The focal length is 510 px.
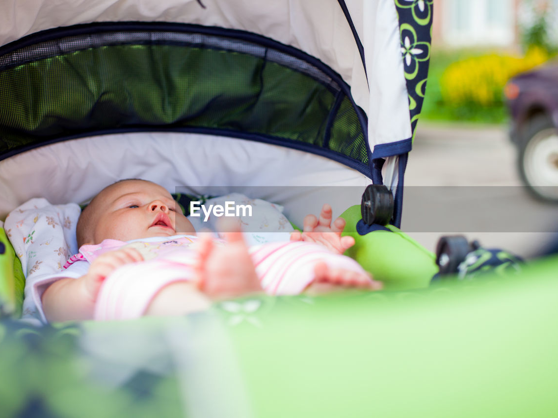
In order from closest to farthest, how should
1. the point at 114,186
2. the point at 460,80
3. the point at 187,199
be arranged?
the point at 114,186 → the point at 187,199 → the point at 460,80

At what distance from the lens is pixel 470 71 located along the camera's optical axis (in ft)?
29.8

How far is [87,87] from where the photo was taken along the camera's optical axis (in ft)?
6.83

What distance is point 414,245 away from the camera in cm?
141

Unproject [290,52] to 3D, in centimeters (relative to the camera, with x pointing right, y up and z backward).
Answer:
(5, 65, -210)

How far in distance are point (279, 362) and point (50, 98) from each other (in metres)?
1.65

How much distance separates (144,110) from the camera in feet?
7.44

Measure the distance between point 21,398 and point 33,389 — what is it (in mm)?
22

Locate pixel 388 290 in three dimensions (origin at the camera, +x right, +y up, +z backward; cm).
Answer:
(22, -16, -101)

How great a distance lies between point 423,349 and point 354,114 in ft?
4.12

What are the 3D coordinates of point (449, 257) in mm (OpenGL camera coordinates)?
(374, -106, -1128)

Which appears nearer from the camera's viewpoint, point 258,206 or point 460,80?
point 258,206

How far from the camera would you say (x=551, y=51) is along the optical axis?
400 inches

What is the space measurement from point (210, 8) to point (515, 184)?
4145 mm

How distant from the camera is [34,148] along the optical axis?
212cm

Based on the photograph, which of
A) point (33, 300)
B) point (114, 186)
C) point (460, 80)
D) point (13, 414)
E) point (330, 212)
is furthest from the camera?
point (460, 80)

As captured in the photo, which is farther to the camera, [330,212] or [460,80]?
[460,80]

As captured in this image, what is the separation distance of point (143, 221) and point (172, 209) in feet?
0.58

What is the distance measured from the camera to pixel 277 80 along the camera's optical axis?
2225 millimetres

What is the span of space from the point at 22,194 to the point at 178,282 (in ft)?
4.32

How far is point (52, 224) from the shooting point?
1.97m

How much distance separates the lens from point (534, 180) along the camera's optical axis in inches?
178

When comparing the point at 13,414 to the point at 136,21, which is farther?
the point at 136,21
